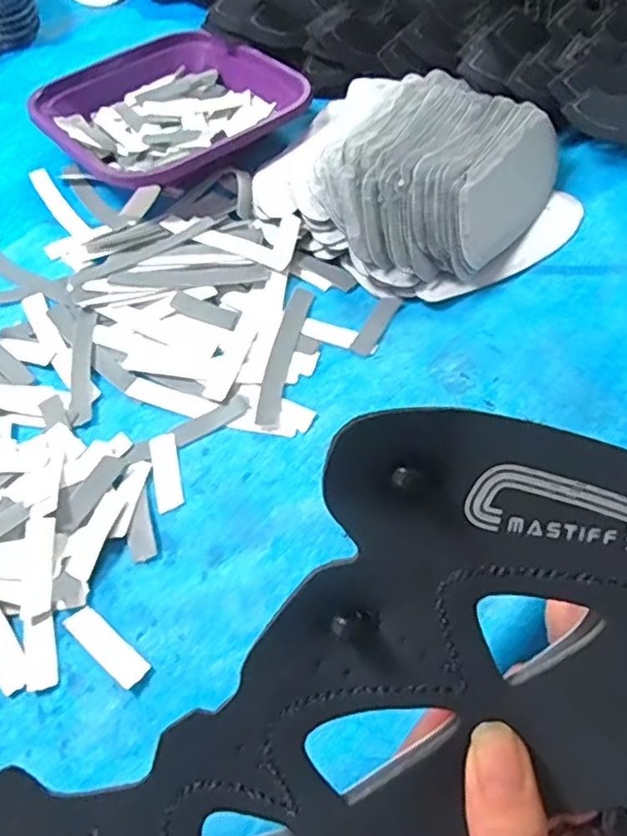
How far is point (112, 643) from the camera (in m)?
0.286
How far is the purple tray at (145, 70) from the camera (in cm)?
50.7
